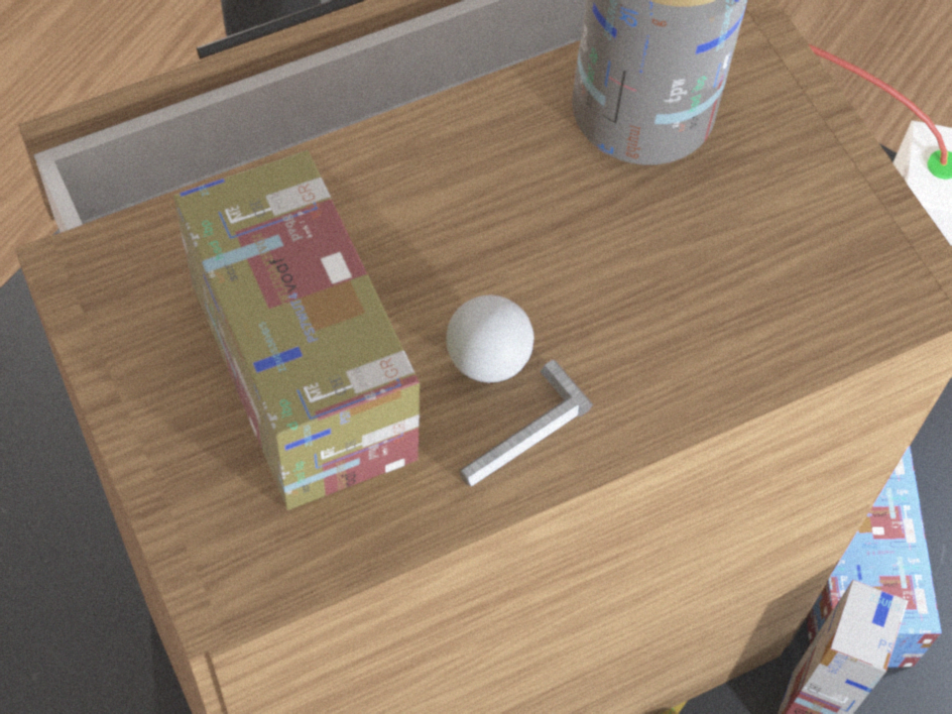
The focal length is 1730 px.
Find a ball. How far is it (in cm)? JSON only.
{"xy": [489, 338], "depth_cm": 77.3}
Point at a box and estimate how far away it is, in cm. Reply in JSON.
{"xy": [846, 654], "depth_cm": 107.3}
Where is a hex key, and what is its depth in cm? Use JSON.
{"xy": [535, 428], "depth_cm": 78.6}
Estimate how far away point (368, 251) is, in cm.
83.7
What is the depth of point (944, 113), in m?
2.371
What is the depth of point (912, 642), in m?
1.227
